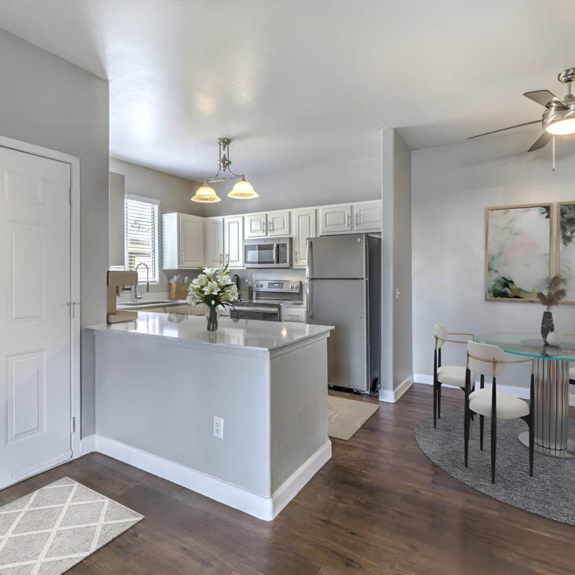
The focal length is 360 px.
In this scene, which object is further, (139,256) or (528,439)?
(139,256)

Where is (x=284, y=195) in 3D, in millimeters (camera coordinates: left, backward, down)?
(48, -5543, -1399)

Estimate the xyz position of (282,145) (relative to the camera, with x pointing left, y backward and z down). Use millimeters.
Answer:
(58, -4320, -1691)

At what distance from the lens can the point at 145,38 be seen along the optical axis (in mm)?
2312

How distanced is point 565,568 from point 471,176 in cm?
364

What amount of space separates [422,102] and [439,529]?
10.4 feet

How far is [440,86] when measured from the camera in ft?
9.55

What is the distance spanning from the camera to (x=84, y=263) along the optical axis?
2691mm

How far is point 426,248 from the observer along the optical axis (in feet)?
14.5

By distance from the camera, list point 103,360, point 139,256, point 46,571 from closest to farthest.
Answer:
point 46,571
point 103,360
point 139,256

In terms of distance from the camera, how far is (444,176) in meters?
4.27

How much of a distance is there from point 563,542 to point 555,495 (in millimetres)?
431

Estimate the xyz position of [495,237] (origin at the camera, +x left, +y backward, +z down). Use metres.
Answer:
(-2.28, -3.99, -0.55)

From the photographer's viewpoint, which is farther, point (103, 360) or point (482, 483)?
point (103, 360)

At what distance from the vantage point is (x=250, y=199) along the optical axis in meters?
5.84

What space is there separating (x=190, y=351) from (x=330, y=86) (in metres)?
2.32

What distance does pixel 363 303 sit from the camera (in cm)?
395

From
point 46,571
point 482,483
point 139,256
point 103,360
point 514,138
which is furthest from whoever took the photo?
point 139,256

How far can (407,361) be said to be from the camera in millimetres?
4352

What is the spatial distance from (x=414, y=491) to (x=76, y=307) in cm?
259

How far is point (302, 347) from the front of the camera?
2277 millimetres

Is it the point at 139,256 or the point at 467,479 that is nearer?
the point at 467,479

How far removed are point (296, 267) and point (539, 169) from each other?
295 centimetres
